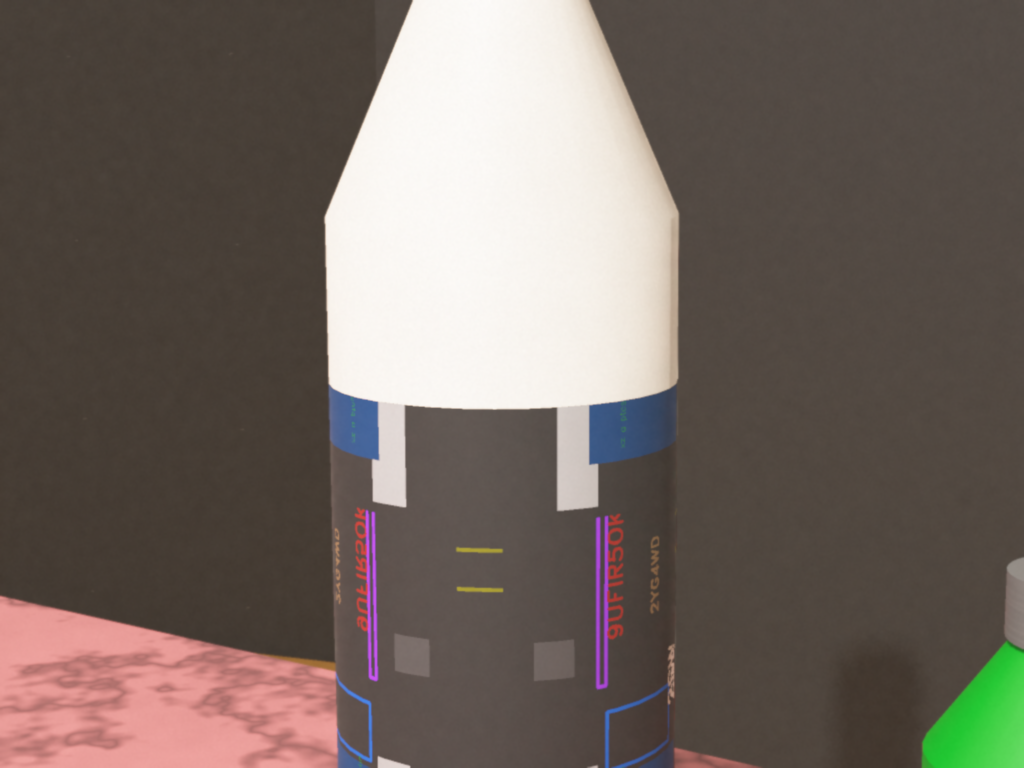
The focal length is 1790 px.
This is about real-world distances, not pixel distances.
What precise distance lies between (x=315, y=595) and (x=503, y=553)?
9.365ft

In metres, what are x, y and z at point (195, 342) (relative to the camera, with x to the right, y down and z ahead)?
(-0.562, -0.074, 3.180)

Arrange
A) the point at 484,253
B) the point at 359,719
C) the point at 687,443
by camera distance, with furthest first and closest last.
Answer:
the point at 687,443 > the point at 359,719 > the point at 484,253

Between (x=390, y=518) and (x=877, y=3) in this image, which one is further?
(x=877, y=3)

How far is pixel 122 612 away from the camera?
3.323 meters

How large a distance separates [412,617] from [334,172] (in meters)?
2.712

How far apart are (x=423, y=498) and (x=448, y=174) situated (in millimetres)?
65

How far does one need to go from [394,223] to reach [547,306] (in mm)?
35

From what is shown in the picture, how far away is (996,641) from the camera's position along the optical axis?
83.4 cm

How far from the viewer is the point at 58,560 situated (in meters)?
3.356

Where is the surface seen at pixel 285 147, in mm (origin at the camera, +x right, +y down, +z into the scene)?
(-387, -404, 3059)

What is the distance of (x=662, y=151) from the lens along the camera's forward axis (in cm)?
89.7

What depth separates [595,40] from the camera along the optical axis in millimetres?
371

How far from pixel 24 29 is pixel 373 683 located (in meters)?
3.034

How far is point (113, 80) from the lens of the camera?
3.158 m

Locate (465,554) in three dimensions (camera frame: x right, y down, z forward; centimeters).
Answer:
(-0.9, 3.4, 36.1)

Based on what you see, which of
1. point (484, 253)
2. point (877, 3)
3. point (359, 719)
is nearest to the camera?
point (484, 253)

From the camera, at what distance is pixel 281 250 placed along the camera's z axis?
3.092 metres

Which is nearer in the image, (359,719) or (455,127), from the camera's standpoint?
(455,127)

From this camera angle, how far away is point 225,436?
3.188 m

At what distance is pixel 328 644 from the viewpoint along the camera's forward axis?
3179 mm
